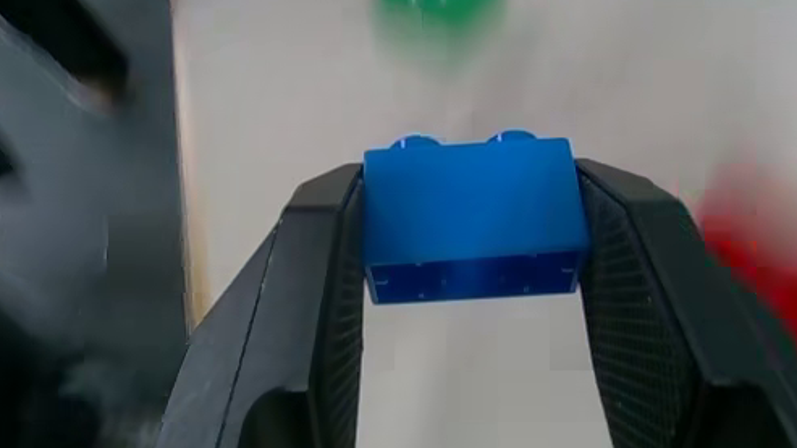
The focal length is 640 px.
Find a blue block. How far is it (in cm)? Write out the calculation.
Pixel: (474, 215)
Endpoints: (470, 143), (477, 298)
Size in the image = sqrt((477 - 470)**2 + (298 - 143)**2) = 155 px
Physical size ~ 2.3 cm
Distance = focal length * physical size / size in the image = 640 * 2.3 / 155 = 9.5 cm
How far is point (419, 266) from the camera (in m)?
0.089
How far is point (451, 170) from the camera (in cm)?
9.4
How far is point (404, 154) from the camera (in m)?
0.096
